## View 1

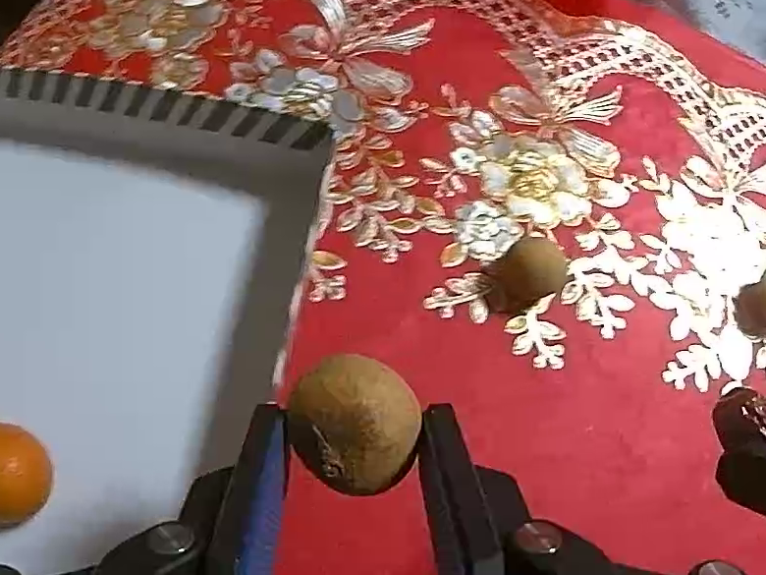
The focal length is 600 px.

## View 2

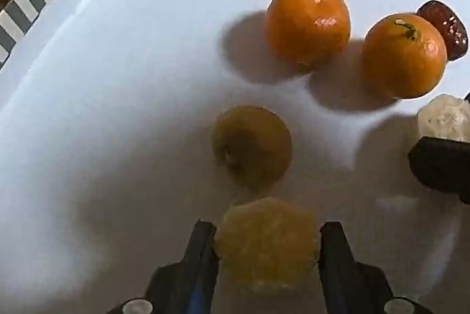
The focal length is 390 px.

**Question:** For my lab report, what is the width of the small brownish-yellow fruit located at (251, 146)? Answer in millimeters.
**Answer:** 29 millimetres.

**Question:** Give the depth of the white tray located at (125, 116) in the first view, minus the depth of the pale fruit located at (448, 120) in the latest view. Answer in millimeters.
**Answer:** 94 millimetres.

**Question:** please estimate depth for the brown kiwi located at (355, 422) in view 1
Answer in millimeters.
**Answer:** 107 millimetres.

